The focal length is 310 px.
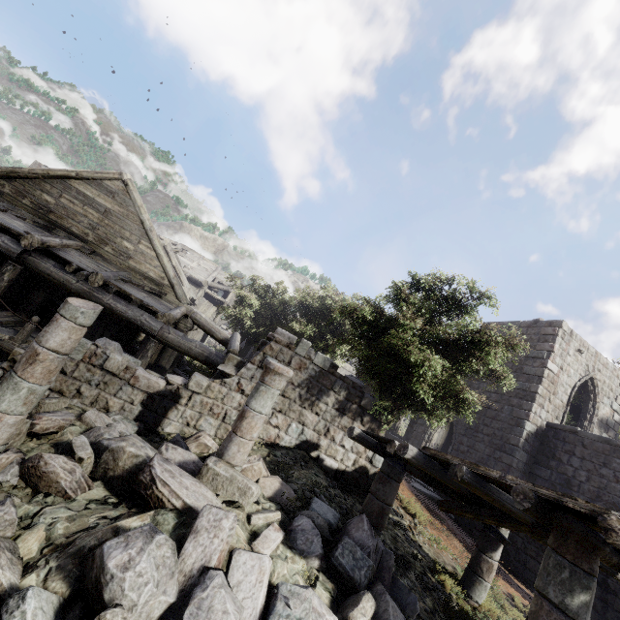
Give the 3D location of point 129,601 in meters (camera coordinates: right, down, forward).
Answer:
(-1.75, 2.81, 3.00)

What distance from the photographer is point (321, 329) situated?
79.3 ft

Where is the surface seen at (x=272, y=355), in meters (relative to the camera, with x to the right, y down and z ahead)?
(-1.05, 1.26, 8.70)

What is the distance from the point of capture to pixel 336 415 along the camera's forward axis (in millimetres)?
9258

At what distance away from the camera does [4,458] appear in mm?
4516

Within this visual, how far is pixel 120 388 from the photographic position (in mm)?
7336

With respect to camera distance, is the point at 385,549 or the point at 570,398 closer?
the point at 385,549

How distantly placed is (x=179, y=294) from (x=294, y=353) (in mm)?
5844

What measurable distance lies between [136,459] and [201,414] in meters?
3.02

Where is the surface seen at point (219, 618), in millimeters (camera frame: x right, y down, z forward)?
(-886, 3019, 3033)

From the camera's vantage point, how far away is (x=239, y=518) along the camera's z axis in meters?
4.58

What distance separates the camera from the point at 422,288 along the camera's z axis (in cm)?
1155

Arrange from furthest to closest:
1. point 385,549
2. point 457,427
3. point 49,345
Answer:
point 457,427, point 385,549, point 49,345

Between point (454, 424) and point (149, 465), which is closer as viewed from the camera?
point (149, 465)

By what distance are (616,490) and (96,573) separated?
1526cm

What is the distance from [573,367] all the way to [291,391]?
14.0m

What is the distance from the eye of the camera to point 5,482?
440 cm

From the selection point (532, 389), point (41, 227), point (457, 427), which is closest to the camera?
point (41, 227)

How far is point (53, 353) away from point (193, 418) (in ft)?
12.8

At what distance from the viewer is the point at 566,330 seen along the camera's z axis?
14352 mm

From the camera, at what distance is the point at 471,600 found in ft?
24.3

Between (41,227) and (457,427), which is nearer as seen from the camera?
(41,227)

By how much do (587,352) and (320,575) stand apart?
16.8m
